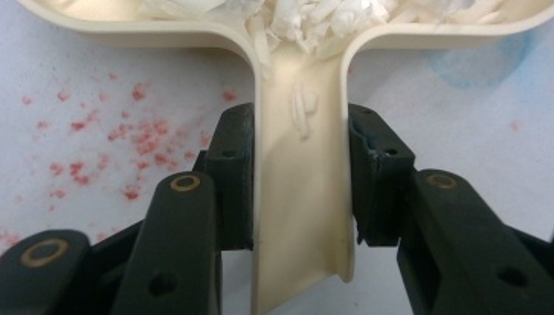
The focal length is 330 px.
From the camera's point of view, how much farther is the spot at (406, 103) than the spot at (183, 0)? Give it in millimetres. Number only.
40
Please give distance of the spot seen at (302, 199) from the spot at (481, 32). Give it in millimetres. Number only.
66
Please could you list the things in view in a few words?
Black gripper jaws, cream scoop-like object, white shreds, pale surface, red specks, bluish mark
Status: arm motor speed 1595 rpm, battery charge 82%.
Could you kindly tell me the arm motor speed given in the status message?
1595 rpm
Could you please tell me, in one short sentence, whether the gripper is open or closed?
The gripper's jaws are closed around a cream-coloured piece.
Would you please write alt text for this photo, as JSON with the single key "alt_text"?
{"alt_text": "Black gripper jaws hold the narrow channel of a cream-coloured scoop-like object with white shreds in its wider part, above a pale surface with red specks."}
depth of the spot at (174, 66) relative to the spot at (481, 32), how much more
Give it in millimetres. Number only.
32
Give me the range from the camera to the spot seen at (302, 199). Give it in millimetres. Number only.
93
